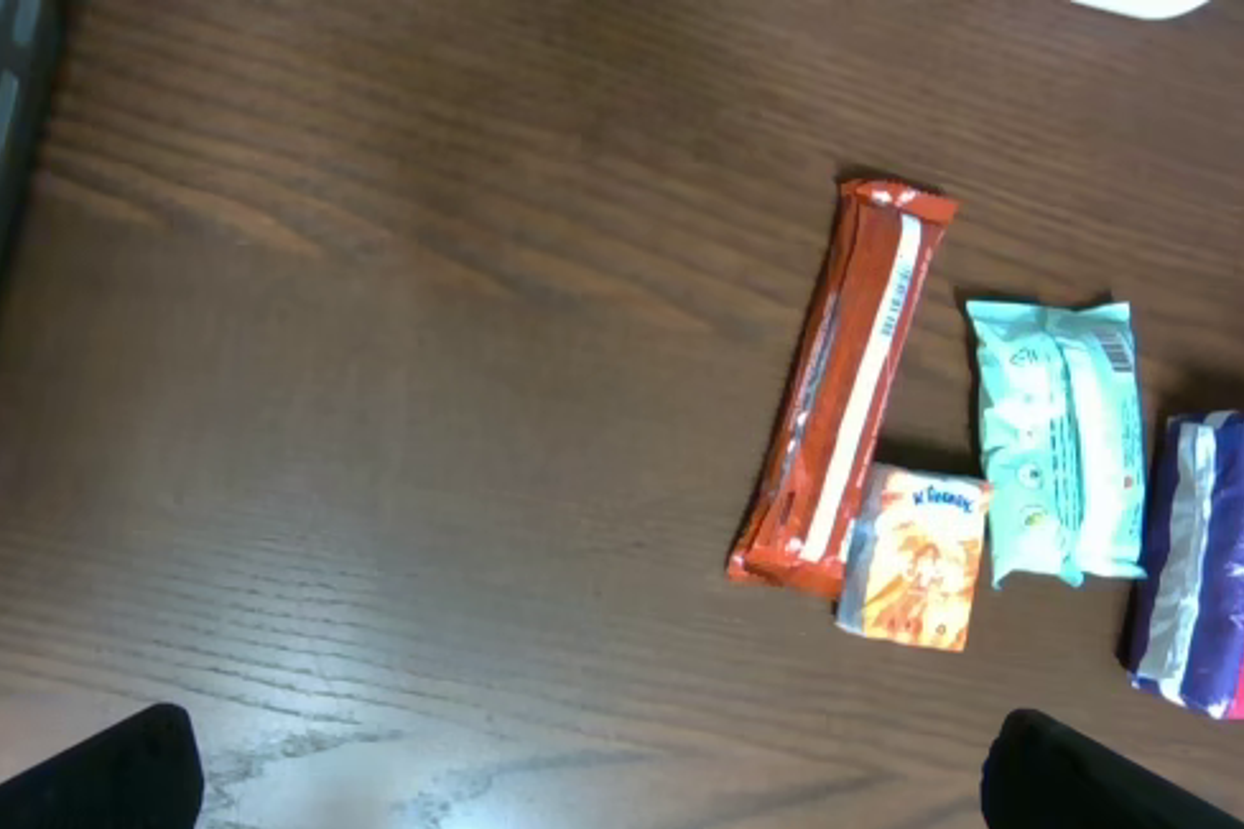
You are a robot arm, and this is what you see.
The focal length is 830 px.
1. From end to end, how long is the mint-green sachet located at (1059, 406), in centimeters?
~11.8 cm
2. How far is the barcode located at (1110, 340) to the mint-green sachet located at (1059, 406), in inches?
~1.3 in
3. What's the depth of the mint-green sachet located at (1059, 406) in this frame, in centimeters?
~34.2 cm
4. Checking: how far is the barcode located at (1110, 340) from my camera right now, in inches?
~13.3 in
